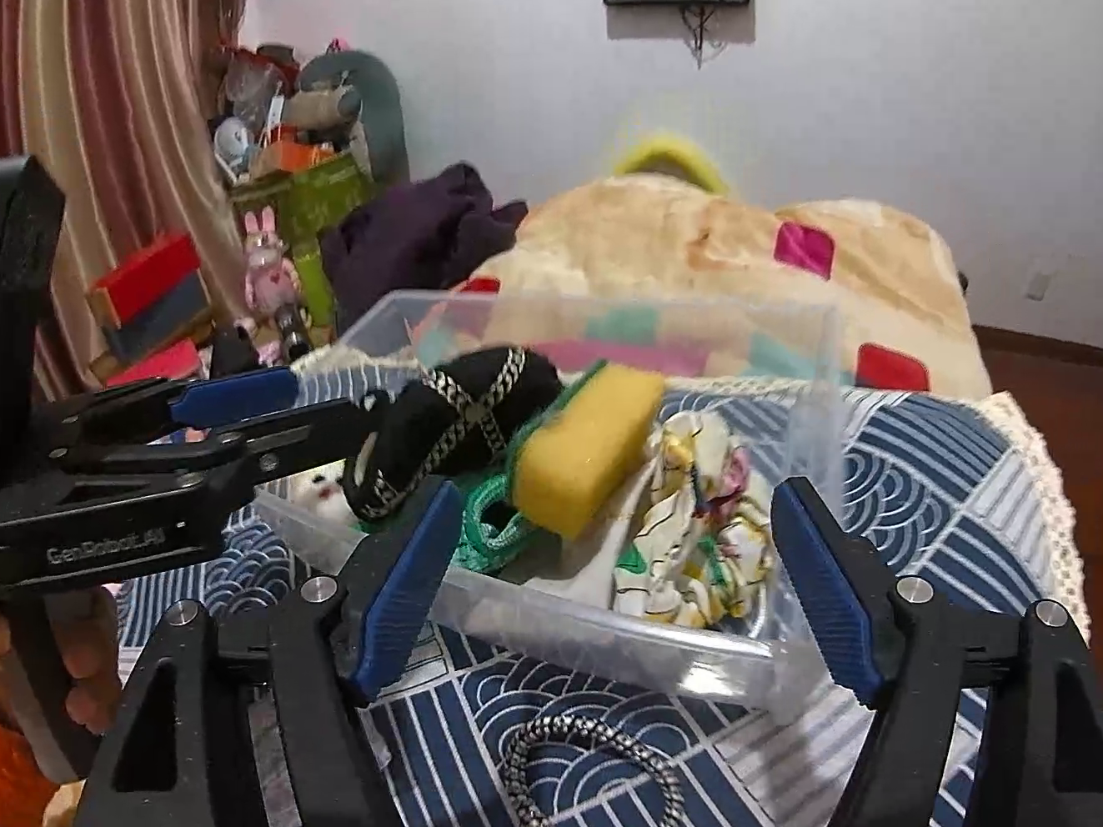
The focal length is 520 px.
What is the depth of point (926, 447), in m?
0.219
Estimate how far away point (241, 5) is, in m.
1.297
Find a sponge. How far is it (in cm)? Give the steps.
Position in the image: (588, 443)
Endpoints: (549, 409), (628, 475)
Apparent size = sqrt((628 - 549)^2 + (475 - 409)^2) = 103 px
True size: about 3.4 cm
Distance = focal length * true size / apparent size = 520 * 3.4 / 103 = 17.2 cm
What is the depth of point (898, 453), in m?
0.222
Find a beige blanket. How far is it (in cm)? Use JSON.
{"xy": [649, 235], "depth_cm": 71.3}
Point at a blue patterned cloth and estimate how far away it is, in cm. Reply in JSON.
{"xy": [940, 491], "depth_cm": 19.7}
